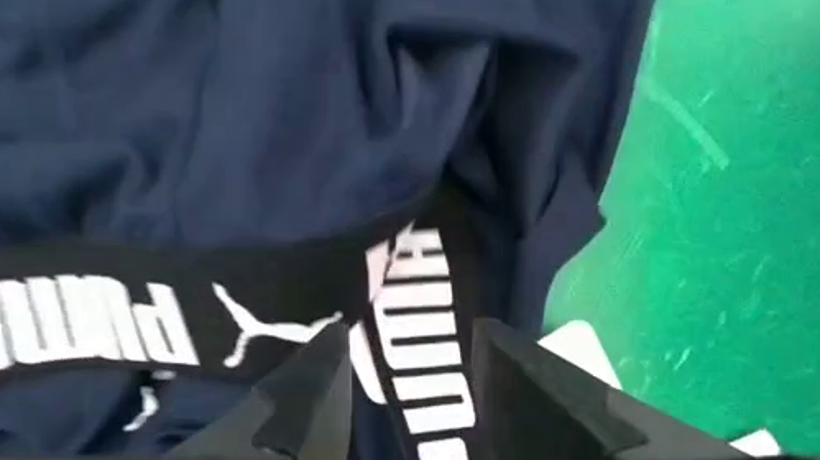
To aim the TCP right at the blue cloth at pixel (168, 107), is that up or down in the image?
1. up
2. down
1
Ignoring left-right and up-down, how far ahead of the fingers along the gripper's axis is the blue cloth?
1. 50mm
2. 135mm
3. 83mm
3
Gripper needs to go left or right to reach the blue cloth?
1. left
2. right
1
